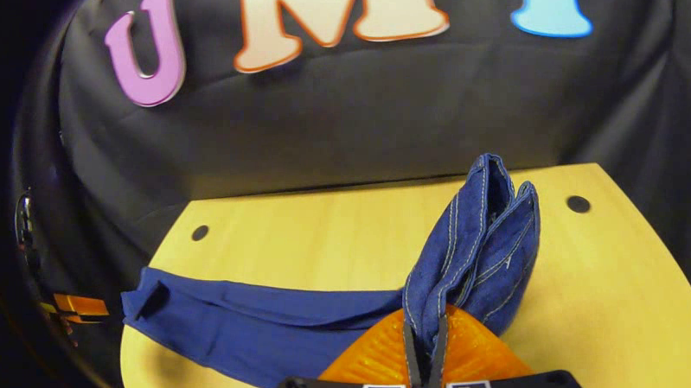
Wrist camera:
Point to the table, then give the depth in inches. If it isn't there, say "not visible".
(632, 302), 8.2 in
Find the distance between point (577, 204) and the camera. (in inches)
15.7
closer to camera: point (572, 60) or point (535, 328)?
point (535, 328)
